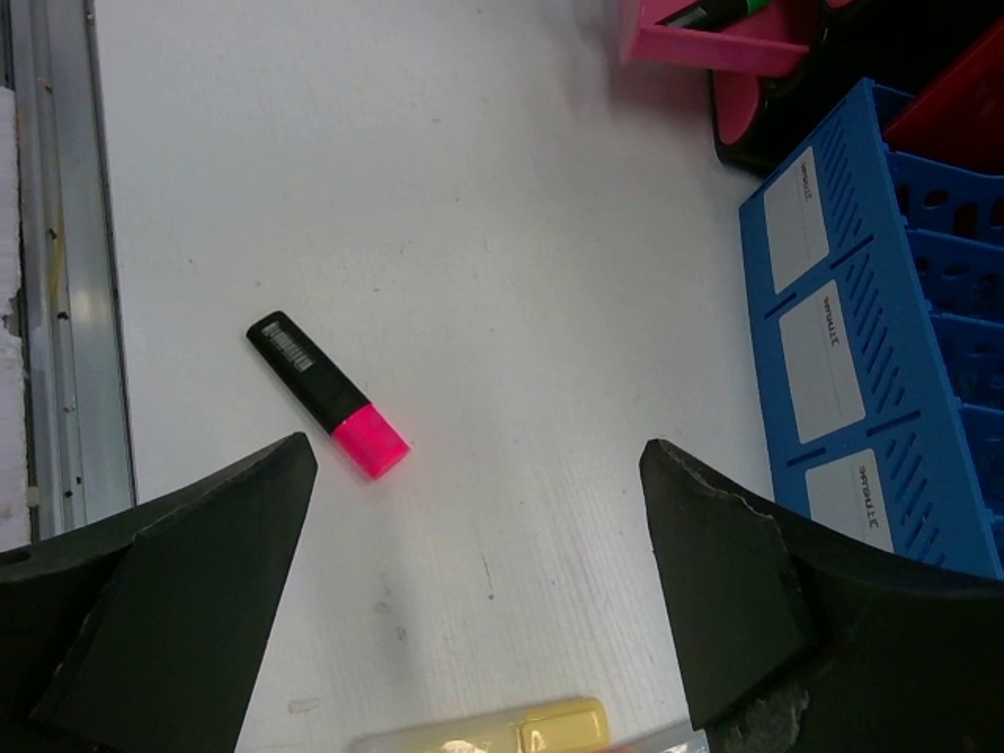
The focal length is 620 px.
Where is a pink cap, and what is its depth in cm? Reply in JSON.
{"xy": [364, 435], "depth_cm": 31.1}
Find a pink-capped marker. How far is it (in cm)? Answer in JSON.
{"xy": [339, 407], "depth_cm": 31.4}
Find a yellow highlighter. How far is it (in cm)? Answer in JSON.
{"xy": [570, 725], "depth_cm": 28.8}
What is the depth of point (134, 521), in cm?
9.2
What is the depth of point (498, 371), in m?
0.36
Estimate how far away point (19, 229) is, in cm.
32.2
